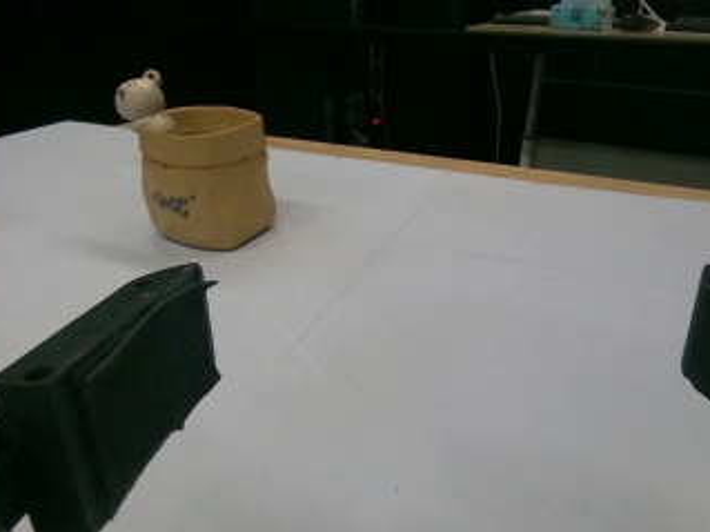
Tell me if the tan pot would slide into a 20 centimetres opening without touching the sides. yes
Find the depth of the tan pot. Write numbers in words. twenty-nine centimetres
